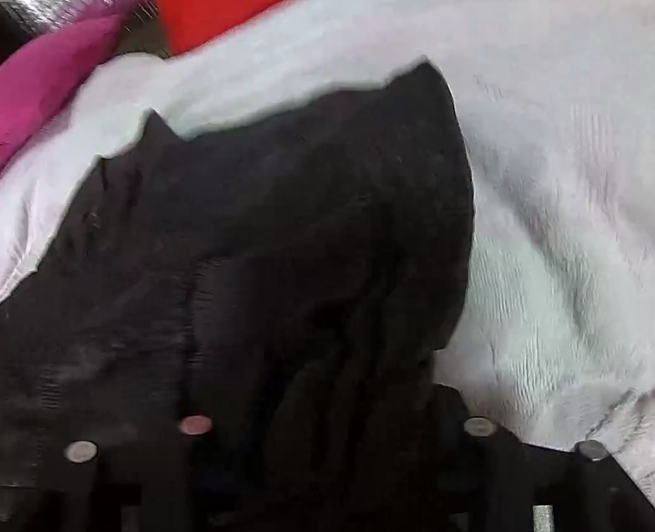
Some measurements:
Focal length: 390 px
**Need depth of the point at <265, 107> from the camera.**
around 27.5 centimeters

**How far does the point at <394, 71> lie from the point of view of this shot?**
around 23.4 centimeters

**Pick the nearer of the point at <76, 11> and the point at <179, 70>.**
the point at <179, 70>

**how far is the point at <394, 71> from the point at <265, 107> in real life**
around 10.0 centimeters

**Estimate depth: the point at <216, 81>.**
around 35.0 centimeters

